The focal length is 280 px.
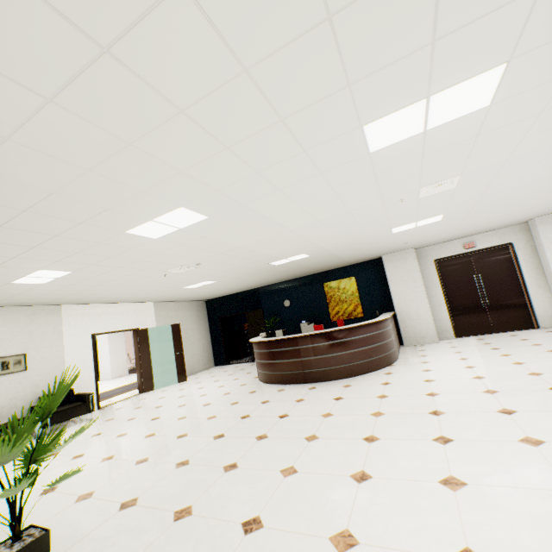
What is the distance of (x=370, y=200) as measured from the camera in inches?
157

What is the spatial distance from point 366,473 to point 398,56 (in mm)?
3346

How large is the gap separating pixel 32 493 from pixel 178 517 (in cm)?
244

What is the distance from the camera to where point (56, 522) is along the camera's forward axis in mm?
2756

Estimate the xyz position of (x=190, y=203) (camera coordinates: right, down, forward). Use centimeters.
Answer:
(-96, -81, 309)

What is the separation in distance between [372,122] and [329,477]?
3.24 metres

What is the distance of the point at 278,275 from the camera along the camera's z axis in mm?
9398

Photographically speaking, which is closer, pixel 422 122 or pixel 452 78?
pixel 452 78

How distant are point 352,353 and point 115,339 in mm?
14178

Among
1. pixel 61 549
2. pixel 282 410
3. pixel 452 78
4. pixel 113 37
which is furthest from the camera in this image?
pixel 282 410

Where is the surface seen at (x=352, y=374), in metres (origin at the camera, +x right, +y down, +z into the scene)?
(1.72, 2.22, 6.21)

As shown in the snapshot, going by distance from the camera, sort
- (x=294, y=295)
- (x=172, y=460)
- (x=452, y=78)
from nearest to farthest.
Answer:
(x=452, y=78)
(x=172, y=460)
(x=294, y=295)

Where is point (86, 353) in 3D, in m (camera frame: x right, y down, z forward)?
(-5.36, 2.19, 7.82)

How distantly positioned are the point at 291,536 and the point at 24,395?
7469 millimetres

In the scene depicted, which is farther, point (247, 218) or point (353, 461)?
point (247, 218)

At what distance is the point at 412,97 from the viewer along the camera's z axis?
205 cm

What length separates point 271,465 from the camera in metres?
3.08

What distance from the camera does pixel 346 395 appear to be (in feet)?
16.5

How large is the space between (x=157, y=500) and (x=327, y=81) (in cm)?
399

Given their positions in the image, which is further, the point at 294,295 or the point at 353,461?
the point at 294,295

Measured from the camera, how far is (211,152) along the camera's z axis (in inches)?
89.1

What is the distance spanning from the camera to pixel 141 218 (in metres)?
3.23

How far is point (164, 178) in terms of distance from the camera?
8.26ft
